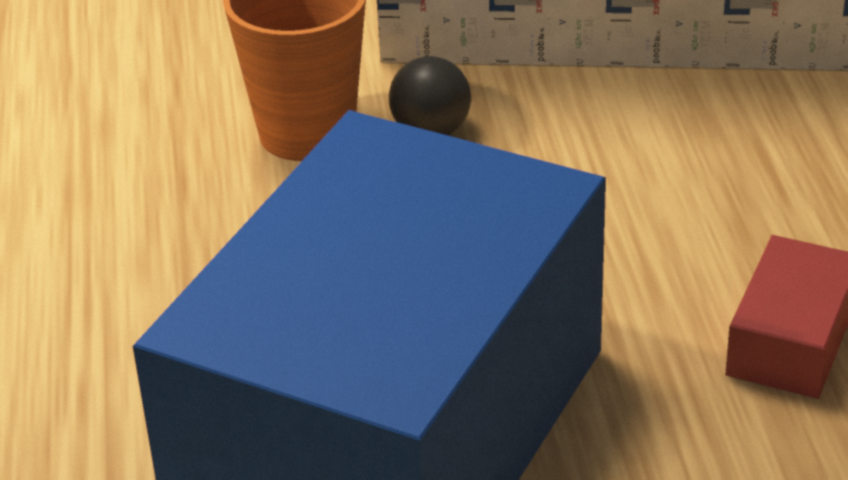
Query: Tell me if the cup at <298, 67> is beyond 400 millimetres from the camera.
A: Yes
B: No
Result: A
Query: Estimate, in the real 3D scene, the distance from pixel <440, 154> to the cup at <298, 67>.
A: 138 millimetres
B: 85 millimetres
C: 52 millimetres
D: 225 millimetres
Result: A
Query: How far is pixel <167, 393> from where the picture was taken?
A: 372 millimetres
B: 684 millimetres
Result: B
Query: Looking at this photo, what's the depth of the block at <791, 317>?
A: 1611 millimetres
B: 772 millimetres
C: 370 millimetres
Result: B
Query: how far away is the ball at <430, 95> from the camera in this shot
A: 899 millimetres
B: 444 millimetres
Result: A
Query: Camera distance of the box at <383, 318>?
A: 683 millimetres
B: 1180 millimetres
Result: A
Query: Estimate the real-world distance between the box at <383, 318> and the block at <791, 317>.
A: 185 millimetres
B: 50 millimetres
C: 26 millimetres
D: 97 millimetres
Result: A
